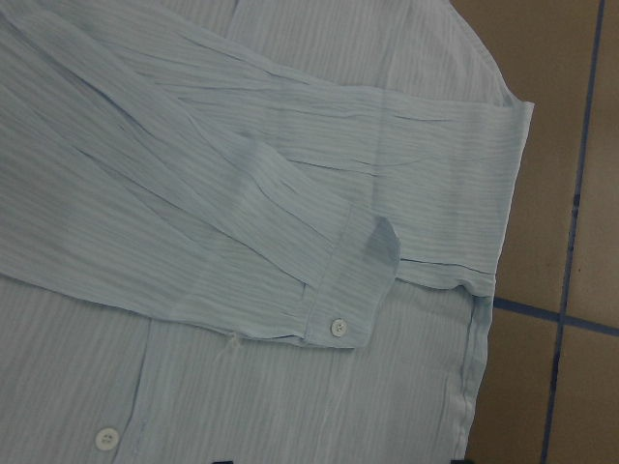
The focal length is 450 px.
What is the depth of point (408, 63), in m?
0.375
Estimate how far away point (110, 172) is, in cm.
25.8
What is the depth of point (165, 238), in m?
0.273
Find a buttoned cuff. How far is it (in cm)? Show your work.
Pixel: (362, 268)
Edges: (330, 346), (383, 217)
Span in pixels = √((383 − 330)² + (346 − 217)²) = 139 px
Real span ≈ 10.5 cm
Depth = focal length × real span ÷ span in pixels = 450 × 10.5 ÷ 139 = 34.0 cm
